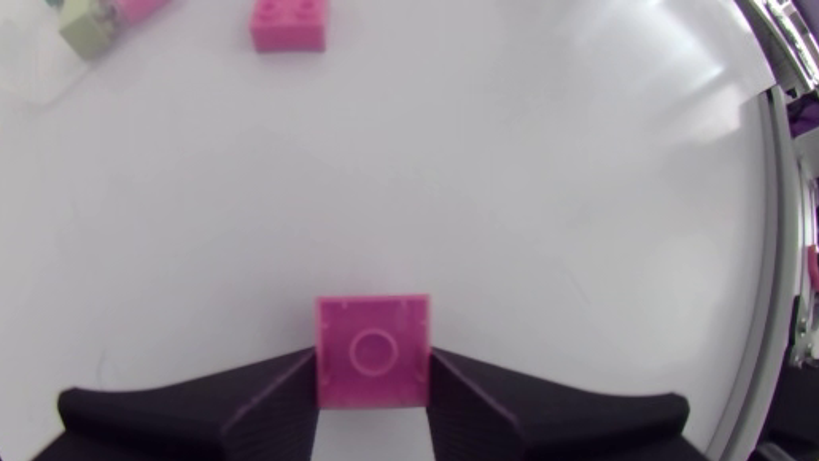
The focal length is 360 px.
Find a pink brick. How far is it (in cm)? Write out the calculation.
Location: (372, 326)
Endpoints: (317, 352), (428, 352)
Size in pixels = 428 - 317 = 111 px
Physical size: about 3.1 cm
Distance = focal length * physical size / size in pixels = 360 * 3.1 / 111 = 10.1 cm
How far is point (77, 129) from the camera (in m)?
0.123
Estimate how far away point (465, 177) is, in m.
0.135
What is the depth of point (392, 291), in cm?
12.7
